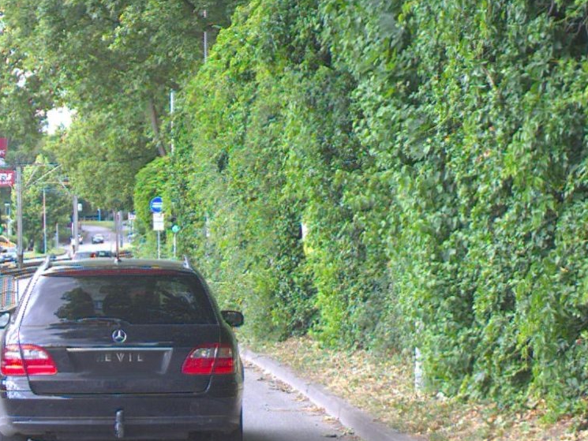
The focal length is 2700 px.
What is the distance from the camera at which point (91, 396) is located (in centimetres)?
1802

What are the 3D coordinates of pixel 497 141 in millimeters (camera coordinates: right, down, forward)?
(1333, -511, 17838)

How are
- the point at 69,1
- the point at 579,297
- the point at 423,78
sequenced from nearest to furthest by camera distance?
1. the point at 579,297
2. the point at 423,78
3. the point at 69,1

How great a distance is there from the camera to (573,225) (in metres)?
18.5

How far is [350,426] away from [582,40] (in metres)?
7.44

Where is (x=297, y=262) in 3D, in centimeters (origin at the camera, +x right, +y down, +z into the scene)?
(5, 60, 3948)

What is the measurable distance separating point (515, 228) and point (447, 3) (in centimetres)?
182

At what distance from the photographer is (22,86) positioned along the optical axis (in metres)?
70.8

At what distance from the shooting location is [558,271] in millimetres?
18848

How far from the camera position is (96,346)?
708 inches

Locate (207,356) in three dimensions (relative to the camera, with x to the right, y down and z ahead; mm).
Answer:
(-582, 905, 18094)

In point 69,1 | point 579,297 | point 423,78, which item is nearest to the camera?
point 579,297

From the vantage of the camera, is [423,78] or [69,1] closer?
[423,78]

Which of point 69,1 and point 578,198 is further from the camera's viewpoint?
point 69,1

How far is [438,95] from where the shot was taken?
74.7ft

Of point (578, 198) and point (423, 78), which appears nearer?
point (578, 198)

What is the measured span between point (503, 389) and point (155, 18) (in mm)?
41450

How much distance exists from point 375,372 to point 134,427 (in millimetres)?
11465

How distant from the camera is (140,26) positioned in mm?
62549

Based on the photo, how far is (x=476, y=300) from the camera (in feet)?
73.3

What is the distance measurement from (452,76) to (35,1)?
121ft

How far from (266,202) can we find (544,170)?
79.3ft

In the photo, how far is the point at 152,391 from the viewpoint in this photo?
1814 centimetres
